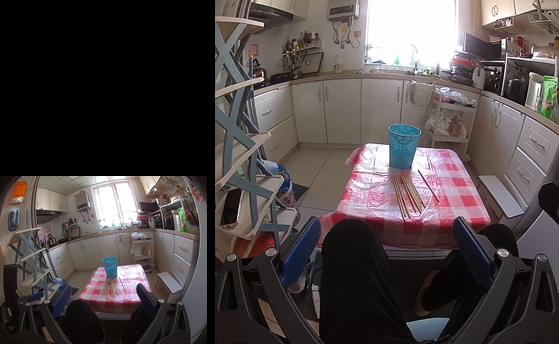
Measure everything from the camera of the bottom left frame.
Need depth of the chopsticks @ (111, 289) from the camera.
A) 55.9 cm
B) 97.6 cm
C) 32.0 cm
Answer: A)
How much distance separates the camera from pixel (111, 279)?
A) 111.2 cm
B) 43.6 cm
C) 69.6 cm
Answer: C)
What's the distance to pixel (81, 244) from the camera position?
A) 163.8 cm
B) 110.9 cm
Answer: A)
